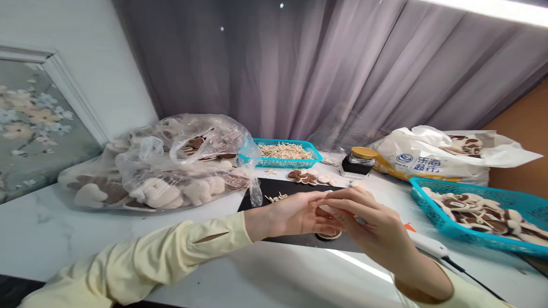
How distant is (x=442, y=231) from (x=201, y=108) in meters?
0.888

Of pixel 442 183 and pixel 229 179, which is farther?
pixel 442 183

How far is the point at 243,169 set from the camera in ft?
1.367

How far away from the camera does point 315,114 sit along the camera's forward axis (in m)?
0.590

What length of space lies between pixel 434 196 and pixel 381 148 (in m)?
0.220

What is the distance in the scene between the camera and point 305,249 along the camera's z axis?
0.875 ft

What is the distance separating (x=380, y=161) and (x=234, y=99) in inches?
24.45

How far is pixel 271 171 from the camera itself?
1.632ft

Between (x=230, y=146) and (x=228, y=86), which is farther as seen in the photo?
(x=228, y=86)

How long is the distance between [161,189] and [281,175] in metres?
0.310

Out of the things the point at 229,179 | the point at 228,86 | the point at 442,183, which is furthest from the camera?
the point at 228,86

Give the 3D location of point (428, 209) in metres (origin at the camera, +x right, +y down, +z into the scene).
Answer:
(0.381, 0.180, 0.374)

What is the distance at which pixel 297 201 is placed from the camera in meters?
0.219

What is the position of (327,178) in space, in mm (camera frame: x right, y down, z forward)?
(166, 100, 470)

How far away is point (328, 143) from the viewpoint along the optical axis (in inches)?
25.62

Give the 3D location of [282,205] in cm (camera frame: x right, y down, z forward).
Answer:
(1.1, 9.6, 21.2)

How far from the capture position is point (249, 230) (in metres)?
0.203

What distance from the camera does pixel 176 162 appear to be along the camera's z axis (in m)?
0.326

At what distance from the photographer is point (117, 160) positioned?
0.366 m

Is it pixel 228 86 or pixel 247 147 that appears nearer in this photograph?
pixel 247 147

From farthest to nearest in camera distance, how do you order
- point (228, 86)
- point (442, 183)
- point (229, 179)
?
point (228, 86) → point (442, 183) → point (229, 179)

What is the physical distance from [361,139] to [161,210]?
0.598 metres

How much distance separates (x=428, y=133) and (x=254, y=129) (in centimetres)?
55.6
